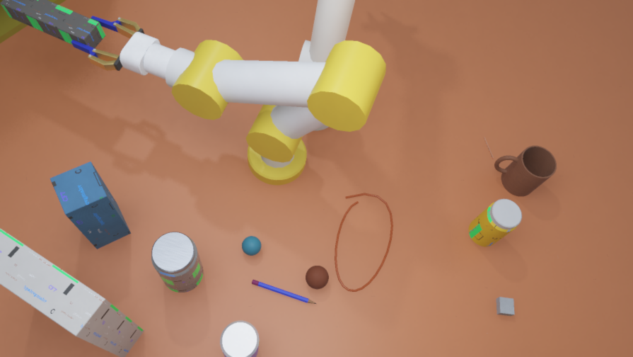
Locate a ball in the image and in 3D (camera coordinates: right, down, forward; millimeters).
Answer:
(317, 277), at (2, 194, 1015)

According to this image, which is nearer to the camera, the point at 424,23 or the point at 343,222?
the point at 343,222

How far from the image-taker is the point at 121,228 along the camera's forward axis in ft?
3.323

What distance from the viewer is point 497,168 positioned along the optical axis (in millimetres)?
1180

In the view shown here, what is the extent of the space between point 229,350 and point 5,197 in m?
0.582

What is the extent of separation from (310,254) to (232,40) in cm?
58.0

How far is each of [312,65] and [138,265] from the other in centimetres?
53.4

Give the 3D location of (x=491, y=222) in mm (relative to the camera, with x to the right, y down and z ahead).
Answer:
(352, 87, 1040)

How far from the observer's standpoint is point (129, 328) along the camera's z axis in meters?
0.888

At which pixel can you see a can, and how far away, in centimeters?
(240, 340), 87.7 centimeters

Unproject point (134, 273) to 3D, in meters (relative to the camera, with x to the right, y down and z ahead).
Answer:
(-0.361, 0.187, 1.024)

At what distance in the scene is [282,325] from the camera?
1.014 m

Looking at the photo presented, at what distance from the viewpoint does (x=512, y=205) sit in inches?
40.98

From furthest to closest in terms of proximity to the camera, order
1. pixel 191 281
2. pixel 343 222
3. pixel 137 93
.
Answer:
pixel 137 93 > pixel 343 222 > pixel 191 281

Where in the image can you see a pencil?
(282, 292)

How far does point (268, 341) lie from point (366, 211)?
34.5 centimetres

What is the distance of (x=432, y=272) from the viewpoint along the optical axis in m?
1.095

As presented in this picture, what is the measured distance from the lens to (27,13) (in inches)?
38.81

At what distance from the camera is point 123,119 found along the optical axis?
1.163 m

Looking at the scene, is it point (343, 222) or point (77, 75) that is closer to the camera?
point (343, 222)
